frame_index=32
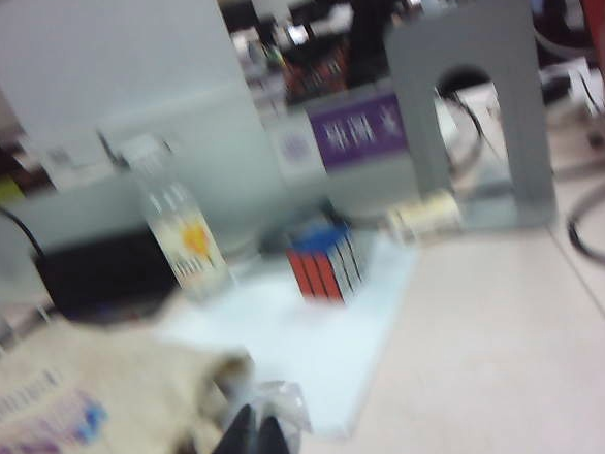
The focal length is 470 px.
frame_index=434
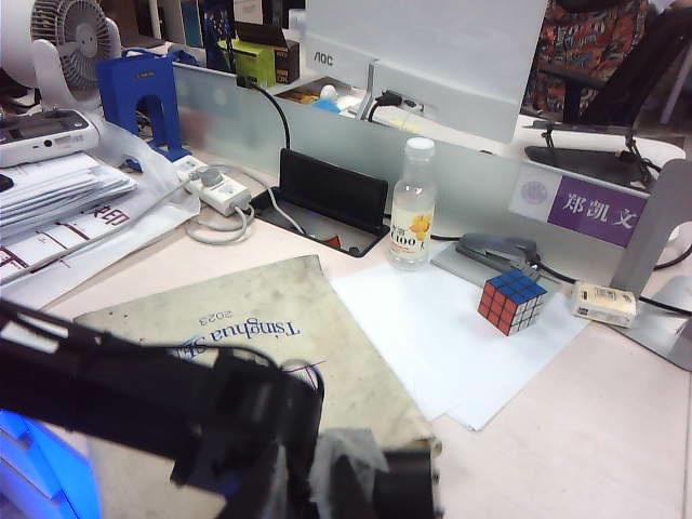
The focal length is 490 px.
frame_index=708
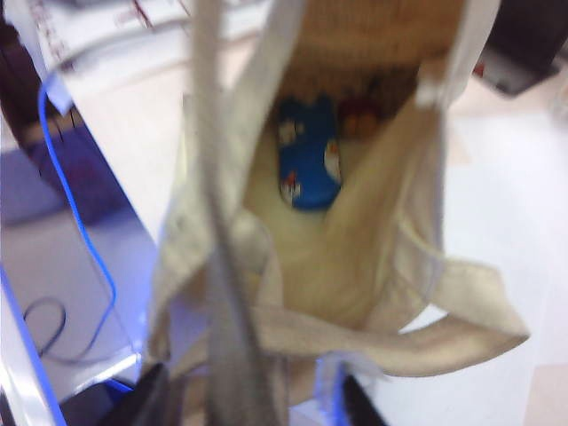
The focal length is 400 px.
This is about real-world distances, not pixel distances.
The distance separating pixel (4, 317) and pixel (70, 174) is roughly 0.864 m.
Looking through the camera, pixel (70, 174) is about 1.102 m away.
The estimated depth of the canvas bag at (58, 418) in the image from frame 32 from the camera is 0.450 m.
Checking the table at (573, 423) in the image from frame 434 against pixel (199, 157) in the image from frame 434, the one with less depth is the table at (573, 423) in the image from frame 434.
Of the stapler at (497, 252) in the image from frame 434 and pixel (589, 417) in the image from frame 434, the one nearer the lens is pixel (589, 417) in the image from frame 434.
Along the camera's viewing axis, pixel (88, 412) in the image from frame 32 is 0.445 m out.
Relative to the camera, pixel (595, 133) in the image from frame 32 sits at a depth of 0.689 m.
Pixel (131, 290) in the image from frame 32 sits 0.722 m from the camera.
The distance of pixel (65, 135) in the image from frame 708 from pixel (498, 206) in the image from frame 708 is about 0.983 m.
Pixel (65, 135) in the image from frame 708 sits 1.002 m from the camera.
